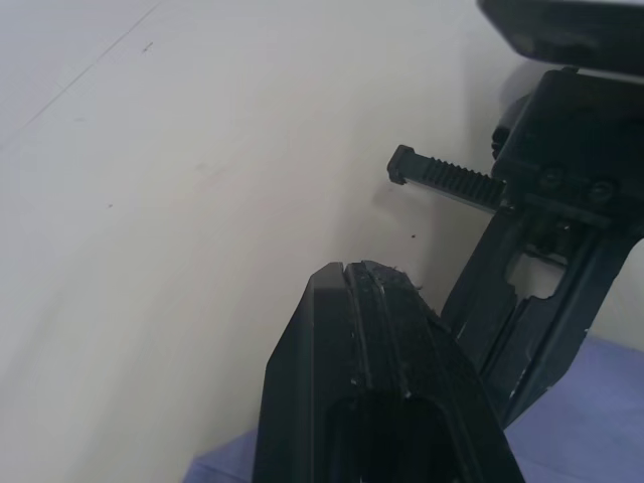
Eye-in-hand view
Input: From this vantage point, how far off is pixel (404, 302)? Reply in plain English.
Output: Looking through the camera, pixel (404, 302) is about 7.1 cm away.
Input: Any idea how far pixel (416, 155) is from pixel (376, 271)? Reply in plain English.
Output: The direct distance between pixel (416, 155) and pixel (376, 271) works out to 7.1 cm.
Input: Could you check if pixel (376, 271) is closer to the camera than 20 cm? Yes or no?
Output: Yes
